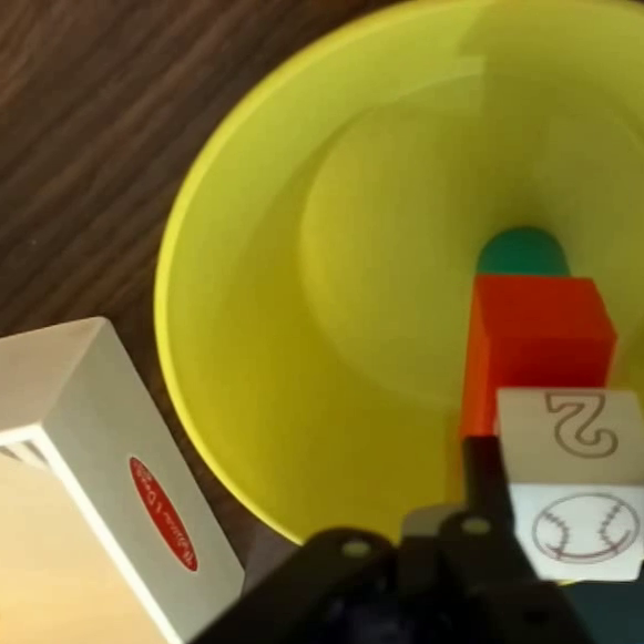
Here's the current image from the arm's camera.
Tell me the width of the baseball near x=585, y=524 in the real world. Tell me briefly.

Edge to edge, the baseball near x=585, y=524 spans 2.1 cm.

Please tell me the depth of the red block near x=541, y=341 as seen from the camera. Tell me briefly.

The red block near x=541, y=341 sits 17.5 cm from the camera.

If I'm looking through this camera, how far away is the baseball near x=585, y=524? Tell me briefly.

The z-distance from the camera to the baseball near x=585, y=524 is 15.7 cm.

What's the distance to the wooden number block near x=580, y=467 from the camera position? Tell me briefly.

Looking through the camera, the wooden number block near x=580, y=467 is about 15.5 cm away.

